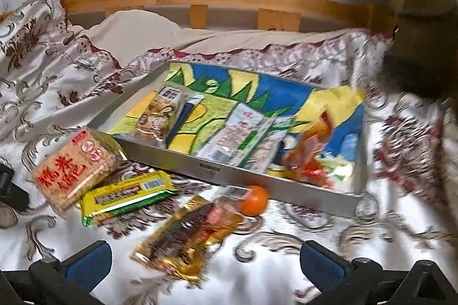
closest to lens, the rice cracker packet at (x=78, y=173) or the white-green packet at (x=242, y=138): The rice cracker packet
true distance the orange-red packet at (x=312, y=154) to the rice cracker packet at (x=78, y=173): 0.258 m
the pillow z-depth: 0.697 m
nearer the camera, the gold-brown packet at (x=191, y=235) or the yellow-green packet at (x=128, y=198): The gold-brown packet
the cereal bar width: 0.046 m
